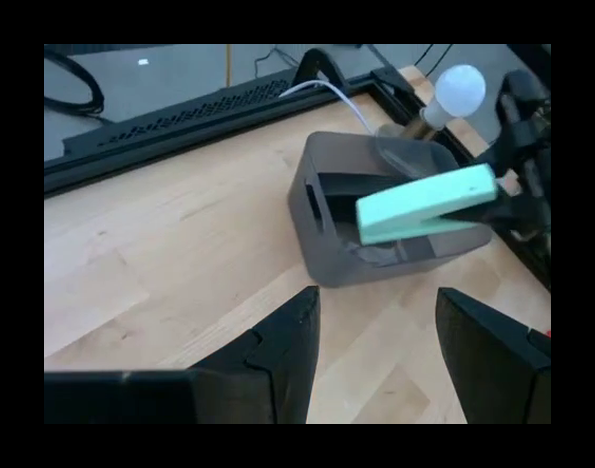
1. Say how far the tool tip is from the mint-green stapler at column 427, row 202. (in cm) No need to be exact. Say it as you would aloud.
Nineteen centimetres
